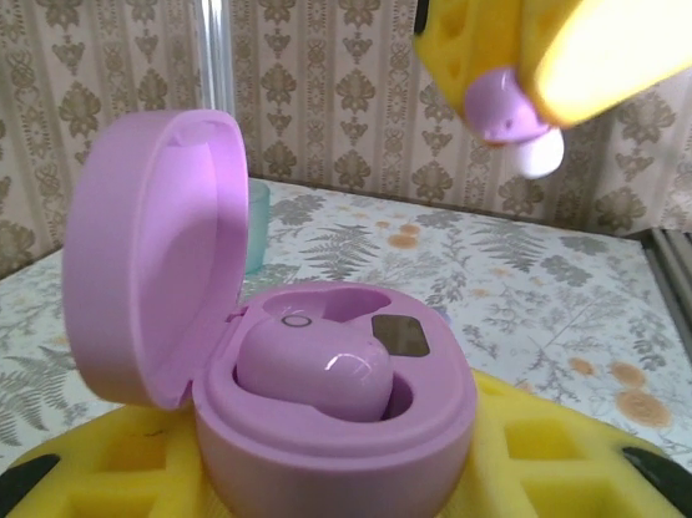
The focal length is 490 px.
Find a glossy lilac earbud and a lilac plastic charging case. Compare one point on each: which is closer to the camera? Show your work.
Glossy lilac earbud: pixel (498, 112), depth ~ 9.6 cm
Lilac plastic charging case: pixel (157, 222), depth ~ 7.0 cm
Compare the depths: 7.0 < 9.6
Answer: lilac plastic charging case
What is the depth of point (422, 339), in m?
0.077
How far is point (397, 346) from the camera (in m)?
0.073
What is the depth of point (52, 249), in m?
0.628
